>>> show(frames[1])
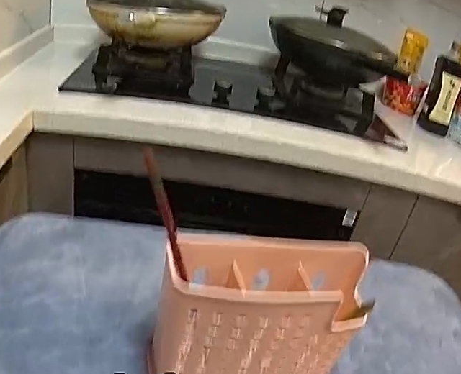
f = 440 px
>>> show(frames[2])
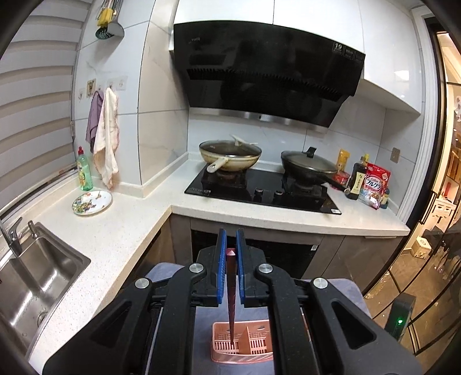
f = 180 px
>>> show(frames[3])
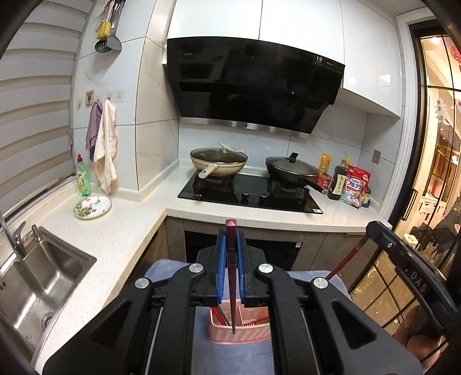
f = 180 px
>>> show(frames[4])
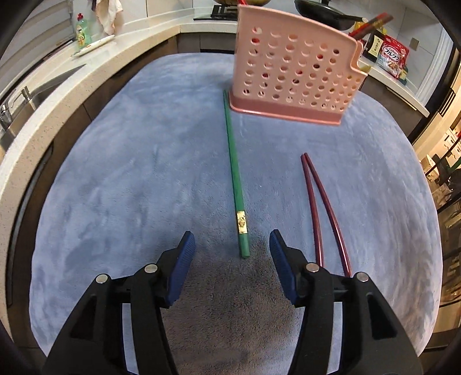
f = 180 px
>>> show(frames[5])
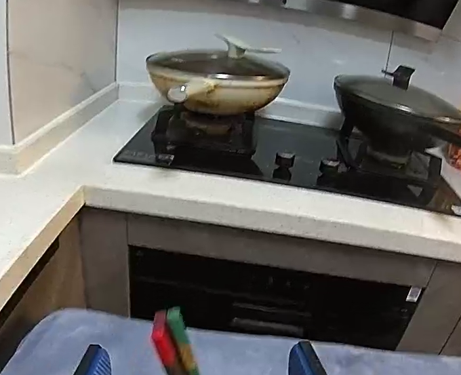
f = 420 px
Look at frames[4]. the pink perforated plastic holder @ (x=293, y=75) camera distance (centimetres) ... 17.1
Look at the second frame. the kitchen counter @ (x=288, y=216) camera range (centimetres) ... 70.0
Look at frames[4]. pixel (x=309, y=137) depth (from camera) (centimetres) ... 21.6
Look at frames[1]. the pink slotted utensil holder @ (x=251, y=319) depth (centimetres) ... 33.2
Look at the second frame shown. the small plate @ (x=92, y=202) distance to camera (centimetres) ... 59.7
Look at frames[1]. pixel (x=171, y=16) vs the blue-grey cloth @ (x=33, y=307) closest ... blue-grey cloth @ (x=33, y=307)
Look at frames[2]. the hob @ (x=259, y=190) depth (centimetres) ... 80.1
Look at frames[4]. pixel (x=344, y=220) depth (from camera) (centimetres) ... 16.0
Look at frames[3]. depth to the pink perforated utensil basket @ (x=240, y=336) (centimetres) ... 28.5
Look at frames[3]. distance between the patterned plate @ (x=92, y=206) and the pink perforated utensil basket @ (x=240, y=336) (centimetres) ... 78.7
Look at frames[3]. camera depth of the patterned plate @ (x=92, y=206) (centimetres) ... 63.5
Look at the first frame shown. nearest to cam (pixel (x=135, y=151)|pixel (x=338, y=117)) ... pixel (x=135, y=151)
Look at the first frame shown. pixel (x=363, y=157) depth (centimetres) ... 85.3
